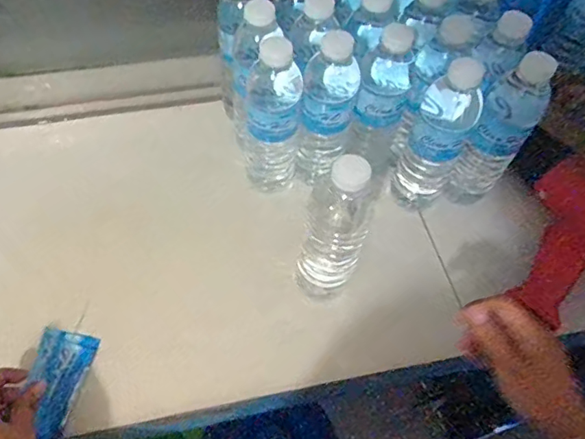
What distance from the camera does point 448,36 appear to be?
1.903 ft

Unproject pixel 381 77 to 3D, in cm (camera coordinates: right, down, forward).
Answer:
(10.4, -17.0, 59.6)

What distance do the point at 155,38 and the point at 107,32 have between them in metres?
0.06

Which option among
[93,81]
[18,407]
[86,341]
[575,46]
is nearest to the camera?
[18,407]

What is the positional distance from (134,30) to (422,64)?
13.81 inches

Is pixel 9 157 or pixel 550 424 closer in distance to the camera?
pixel 550 424

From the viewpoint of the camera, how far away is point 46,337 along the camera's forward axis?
1.567 ft

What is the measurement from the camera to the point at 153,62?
2.073 ft

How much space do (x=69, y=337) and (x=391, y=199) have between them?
397mm

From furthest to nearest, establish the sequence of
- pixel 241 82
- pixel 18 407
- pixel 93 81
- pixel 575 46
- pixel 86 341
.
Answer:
pixel 575 46, pixel 93 81, pixel 241 82, pixel 86 341, pixel 18 407

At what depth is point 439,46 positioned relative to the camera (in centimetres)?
58.0

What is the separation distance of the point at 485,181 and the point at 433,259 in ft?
0.38

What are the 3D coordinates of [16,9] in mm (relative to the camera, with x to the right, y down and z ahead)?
(-320, -242, 549)

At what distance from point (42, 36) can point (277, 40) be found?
311 millimetres

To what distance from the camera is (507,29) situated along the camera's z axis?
52.8 cm

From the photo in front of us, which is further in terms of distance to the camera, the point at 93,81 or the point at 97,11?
the point at 93,81

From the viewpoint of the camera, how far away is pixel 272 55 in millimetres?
478

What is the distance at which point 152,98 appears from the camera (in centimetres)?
67.0

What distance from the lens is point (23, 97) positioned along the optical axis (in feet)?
2.07

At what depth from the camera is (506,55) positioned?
54.8 centimetres

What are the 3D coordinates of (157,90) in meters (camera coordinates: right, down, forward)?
(-0.186, -0.177, 0.662)

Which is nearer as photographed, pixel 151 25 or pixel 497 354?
pixel 497 354

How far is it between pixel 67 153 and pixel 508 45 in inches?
22.80
